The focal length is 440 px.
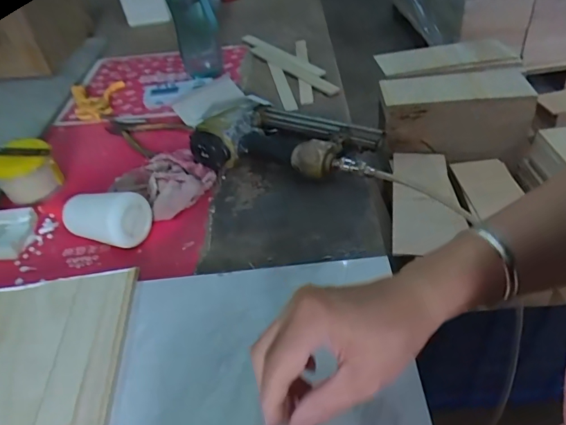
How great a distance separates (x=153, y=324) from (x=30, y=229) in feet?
0.88

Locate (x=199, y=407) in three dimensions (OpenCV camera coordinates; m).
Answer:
(-0.067, 0.160, 0.367)

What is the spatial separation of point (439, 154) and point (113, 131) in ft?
1.99

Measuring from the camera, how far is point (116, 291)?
1.528ft

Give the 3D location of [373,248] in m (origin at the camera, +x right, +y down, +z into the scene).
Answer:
(0.102, 0.041, 0.492)

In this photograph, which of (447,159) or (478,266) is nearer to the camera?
(478,266)

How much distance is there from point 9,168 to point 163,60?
465 mm

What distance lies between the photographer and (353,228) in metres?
0.52

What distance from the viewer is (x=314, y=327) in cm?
26.7

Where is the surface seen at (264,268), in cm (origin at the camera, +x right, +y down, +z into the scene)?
(-1.9, 6.0, 47.0)

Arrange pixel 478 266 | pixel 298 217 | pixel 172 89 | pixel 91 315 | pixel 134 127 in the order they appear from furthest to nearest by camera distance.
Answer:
1. pixel 172 89
2. pixel 134 127
3. pixel 298 217
4. pixel 91 315
5. pixel 478 266

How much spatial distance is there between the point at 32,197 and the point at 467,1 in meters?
1.69

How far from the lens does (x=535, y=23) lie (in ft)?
5.78

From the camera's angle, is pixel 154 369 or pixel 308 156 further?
pixel 308 156

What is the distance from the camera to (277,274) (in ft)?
1.53

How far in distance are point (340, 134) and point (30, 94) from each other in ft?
2.08

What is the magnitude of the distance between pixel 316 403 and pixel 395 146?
67.2 centimetres

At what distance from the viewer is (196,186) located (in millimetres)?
599

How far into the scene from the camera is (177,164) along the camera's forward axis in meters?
0.62

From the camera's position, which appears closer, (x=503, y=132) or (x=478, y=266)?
(x=478, y=266)

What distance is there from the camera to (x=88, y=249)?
55.8 cm

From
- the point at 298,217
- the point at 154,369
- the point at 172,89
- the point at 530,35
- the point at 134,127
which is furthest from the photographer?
the point at 530,35

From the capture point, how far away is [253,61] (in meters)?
0.93
